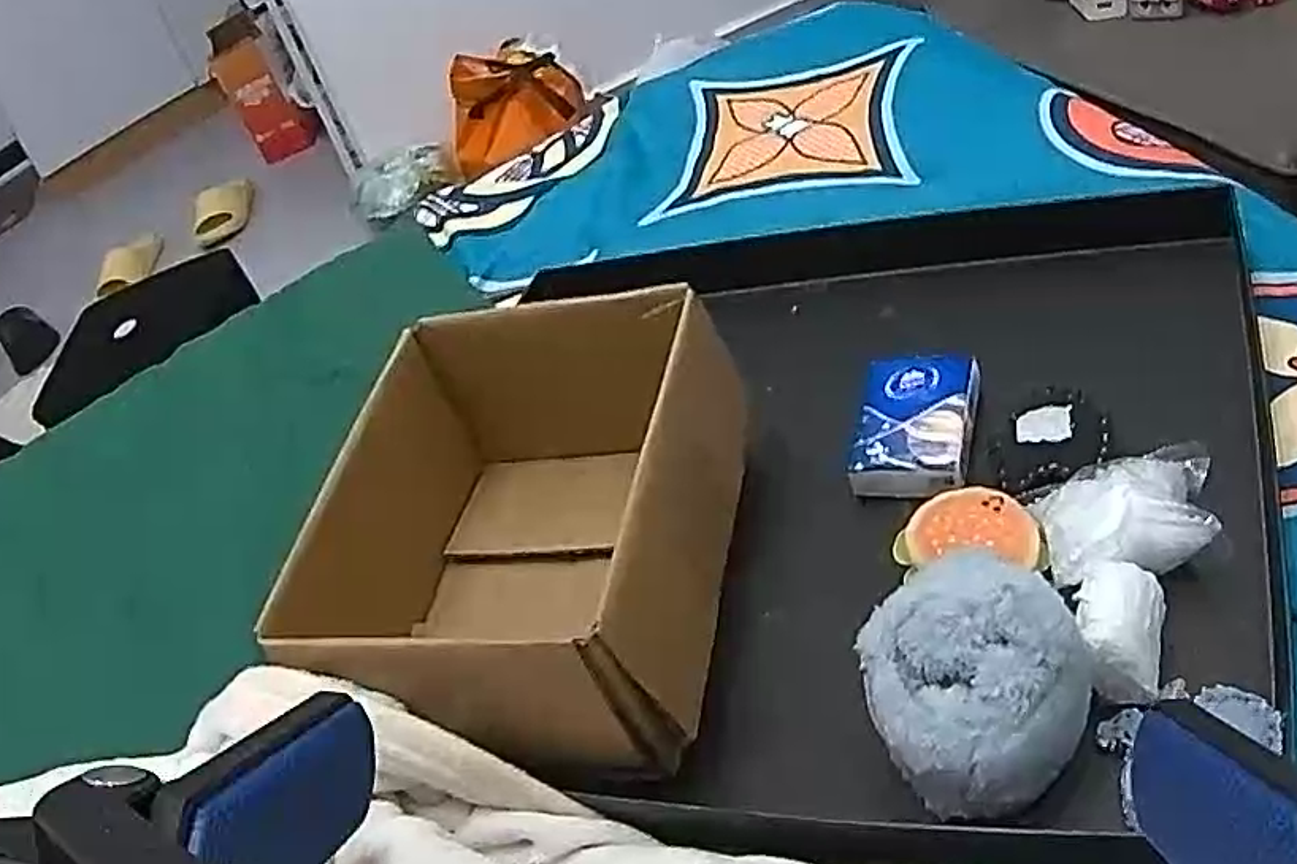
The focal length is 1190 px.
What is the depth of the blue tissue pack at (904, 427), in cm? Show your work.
Real size ≈ 5.1 cm
Edge pixels: (857, 427), (972, 427)
Size in the image = 972 − 857 = 115 px
Distance = focal length × real size / size in the image = 1190 × 5.1 / 115 = 52.8 cm
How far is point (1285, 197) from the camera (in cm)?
63.5
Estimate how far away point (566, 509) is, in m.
0.550
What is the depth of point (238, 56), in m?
2.062
